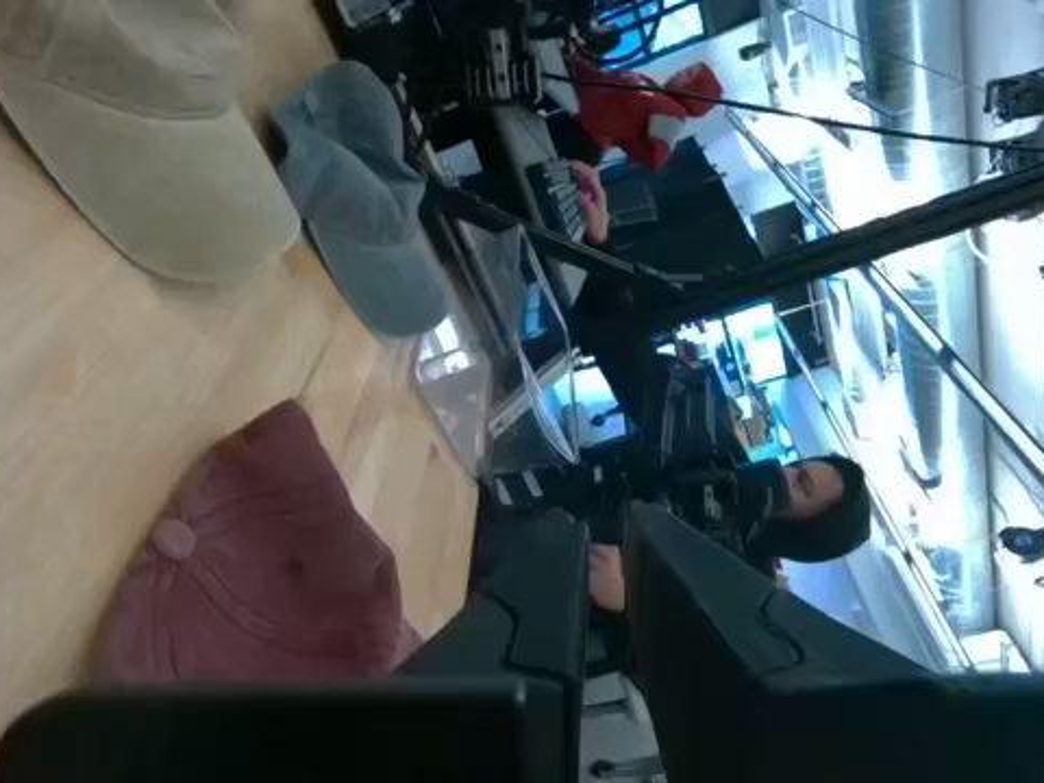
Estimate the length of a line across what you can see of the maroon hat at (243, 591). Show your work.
Real span ≈ 11.6 cm
Endpoints: (103, 676), (362, 520)
Apparent span = √((362 − 103)² + (676 − 520)²) = 302 px
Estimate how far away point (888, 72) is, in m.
4.123
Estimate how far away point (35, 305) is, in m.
0.263
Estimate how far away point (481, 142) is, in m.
1.079
